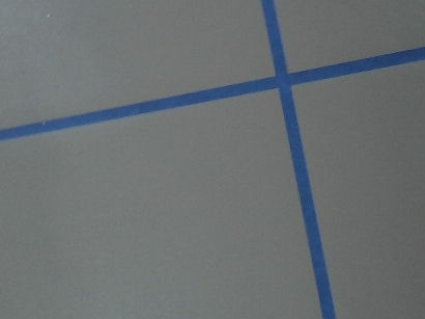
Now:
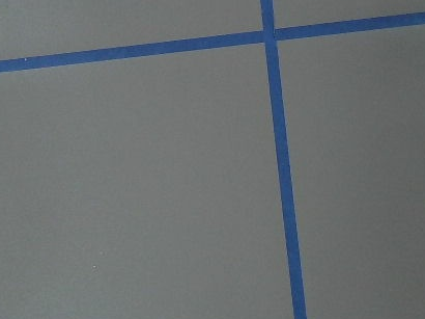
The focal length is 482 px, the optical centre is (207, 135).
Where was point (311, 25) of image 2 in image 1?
[326, 66]
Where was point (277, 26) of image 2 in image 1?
[290, 70]
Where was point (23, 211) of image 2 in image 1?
[51, 275]
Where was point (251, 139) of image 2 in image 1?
[272, 190]
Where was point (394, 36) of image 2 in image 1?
[417, 70]
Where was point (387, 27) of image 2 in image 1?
[408, 61]
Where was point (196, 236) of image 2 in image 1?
[223, 293]
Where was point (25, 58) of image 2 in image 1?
[43, 123]
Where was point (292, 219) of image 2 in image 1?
[323, 271]
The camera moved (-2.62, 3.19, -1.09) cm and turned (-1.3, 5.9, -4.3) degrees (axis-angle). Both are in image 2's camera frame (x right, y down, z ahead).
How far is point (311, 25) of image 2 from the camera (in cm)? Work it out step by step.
In image 1: (326, 66)
Lens distortion: small
With the camera's turn undone = (326, 66) rotated by (1.3, -5.9, 4.3) degrees = (280, 63)
Disparity in y = 63 - 25 = 38 px
Pixels from centre = 63 - 135 = -72 px
Depth = (focal length · move down - pixels from centre · move ahead) / disparity = (482 · 3.19 - (-72) · (-1.09)) / 38 = (1537.58 - 78.48) / 38 = 1459.1 / 38 = 38.4 cm
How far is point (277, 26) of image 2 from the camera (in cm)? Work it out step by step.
In image 1: (290, 70)
Lens distortion: small
With the camera's turn undone = (290, 70) rotated by (1.3, -5.9, 4.3) degrees = (245, 64)
Disparity in y = 64 - 26 = 38 px
Pixels from centre = 64 - 135 = -71 px
Depth = (focal length · move down - pixels from centre · move ahead) / disparity = (482 · 3.19 - (-71) · (-1.09)) / 38 = (1537.58 - 77.39) / 38 = 1460.19 / 38 = 38.4 cm
